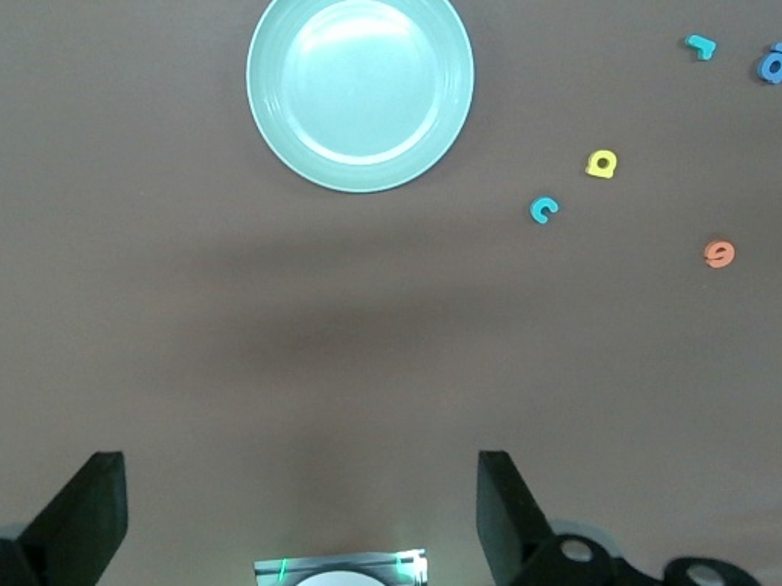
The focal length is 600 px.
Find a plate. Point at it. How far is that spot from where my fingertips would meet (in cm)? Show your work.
Where the fingertips would meet: at (303, 464), depth ≈ 16.4 cm
Plate: at (361, 54), depth ≈ 52.8 cm
Forward = object depth - fingertip depth = 52.8 - 16.4 = 36.4 cm
Right of the fingertips ≈ 2.9 cm
Down from the fingertips ≈ -22.6 cm
Straight-line distance = sqrt(forward^2 + right^2 + down^2) = sqrt(36.4^2 + 2.9^2 + (-22.6)^2) = 42.9 cm
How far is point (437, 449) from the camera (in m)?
0.631
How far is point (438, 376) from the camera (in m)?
0.610
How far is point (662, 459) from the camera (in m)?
0.634
